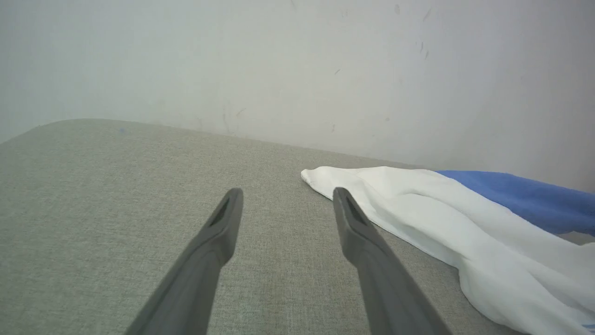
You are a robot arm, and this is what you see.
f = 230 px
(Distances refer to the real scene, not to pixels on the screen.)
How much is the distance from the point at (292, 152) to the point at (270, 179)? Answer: 0.105 metres.
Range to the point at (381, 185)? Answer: 0.301 metres.
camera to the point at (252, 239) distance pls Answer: 0.211 metres.
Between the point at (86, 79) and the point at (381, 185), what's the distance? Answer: 0.647 metres.
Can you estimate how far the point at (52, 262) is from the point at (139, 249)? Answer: 0.062 metres.
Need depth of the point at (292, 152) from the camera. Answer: 0.395 metres.
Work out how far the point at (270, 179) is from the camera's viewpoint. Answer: 0.301 metres.
